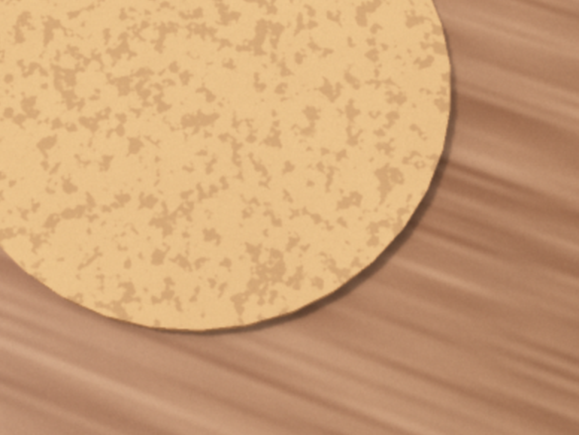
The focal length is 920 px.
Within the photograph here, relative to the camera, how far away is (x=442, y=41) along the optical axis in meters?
0.178

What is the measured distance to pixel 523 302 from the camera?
0.560 feet

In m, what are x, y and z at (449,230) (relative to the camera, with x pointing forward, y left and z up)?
(0.173, -0.029, -0.002)

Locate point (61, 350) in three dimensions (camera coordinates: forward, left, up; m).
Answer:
(0.162, 0.041, -0.024)

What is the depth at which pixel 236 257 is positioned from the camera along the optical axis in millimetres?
164

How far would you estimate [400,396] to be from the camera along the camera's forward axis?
0.165 metres

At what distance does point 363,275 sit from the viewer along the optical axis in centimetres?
17.0

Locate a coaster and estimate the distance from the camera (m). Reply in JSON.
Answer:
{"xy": [194, 91], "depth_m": 0.171}

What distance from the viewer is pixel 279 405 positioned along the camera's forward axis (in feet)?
0.534

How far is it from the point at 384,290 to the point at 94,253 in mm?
53

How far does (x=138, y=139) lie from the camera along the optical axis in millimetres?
168

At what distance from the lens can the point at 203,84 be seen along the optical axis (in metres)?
0.172
